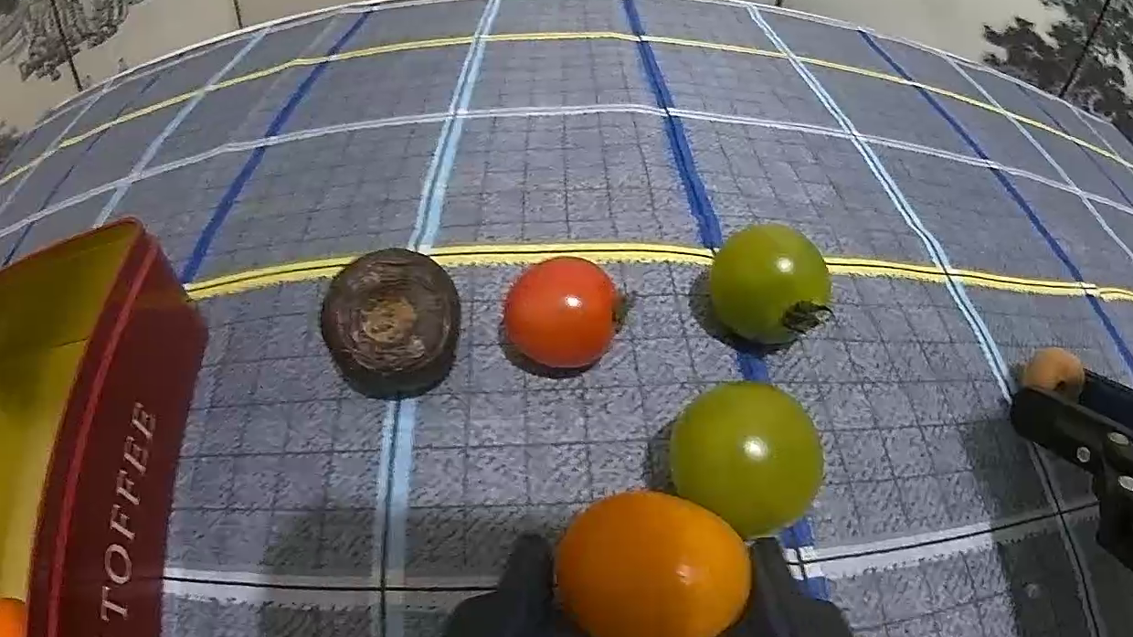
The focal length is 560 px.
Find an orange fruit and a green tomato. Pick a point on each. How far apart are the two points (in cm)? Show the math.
Orange fruit: at (651, 570), depth ≈ 9.7 cm
Green tomato: at (742, 447), depth ≈ 11.6 cm
Offset in the image plane ≈ 2.8 cm
Depth offset = 11.6 − 9.7 = 1.9 cm
Distance = √(offset in the image plane² + depth offset²) = √(2.8² + 1.9²) = 3.4 cm
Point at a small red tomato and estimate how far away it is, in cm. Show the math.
Location: (564, 307)
Edge pixels: (510, 286), (613, 337)
Span in the image = √((613 − 510)² + (337 − 286)²) = 115 px
Actual span ≈ 3.1 cm
Distance = focal length × actual span ÷ span in the image = 560 × 3.1 ÷ 115 = 15.1 cm
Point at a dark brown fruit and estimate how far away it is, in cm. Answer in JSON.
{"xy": [392, 311], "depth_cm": 13.6}
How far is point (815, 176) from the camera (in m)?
0.234
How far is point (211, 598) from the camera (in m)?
0.108
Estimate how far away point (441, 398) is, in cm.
15.0
